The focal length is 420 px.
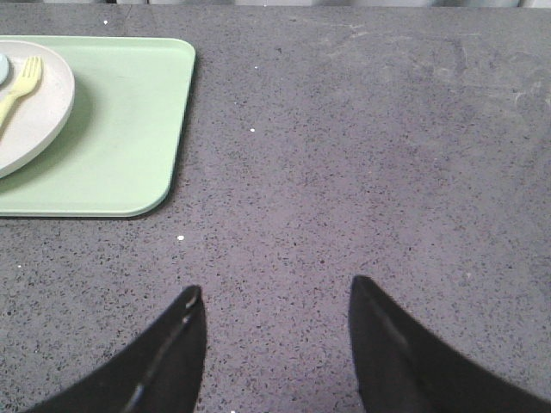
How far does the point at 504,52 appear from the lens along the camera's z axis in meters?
0.529

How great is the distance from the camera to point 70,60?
50.3 cm

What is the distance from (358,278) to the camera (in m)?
0.115

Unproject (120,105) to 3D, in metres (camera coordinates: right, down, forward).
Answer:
(-0.161, -0.097, 0.453)

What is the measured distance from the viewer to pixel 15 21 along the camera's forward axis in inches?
22.19

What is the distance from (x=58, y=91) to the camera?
46.3 cm

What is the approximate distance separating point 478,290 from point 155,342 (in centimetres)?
30.3

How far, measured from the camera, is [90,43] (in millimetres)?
518

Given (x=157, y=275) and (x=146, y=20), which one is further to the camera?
(x=146, y=20)

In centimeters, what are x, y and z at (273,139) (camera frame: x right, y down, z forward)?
(0.1, -5.7, 42.5)

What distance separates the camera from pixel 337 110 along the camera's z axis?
456mm

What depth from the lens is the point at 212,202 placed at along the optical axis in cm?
37.3

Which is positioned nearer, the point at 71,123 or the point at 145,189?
the point at 145,189

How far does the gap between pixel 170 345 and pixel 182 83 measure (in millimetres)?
431

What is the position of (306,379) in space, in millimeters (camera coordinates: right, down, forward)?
(22, 121, 280)

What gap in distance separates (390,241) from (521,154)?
0.178m

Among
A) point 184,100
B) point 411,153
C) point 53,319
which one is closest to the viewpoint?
point 53,319

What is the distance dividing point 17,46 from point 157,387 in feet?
1.765

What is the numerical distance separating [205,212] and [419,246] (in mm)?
182

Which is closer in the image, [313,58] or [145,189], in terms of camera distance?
[145,189]

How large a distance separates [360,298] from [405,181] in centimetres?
31.1

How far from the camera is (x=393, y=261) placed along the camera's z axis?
1.111 feet

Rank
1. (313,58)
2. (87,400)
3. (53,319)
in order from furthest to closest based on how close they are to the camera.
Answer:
(313,58) > (53,319) > (87,400)
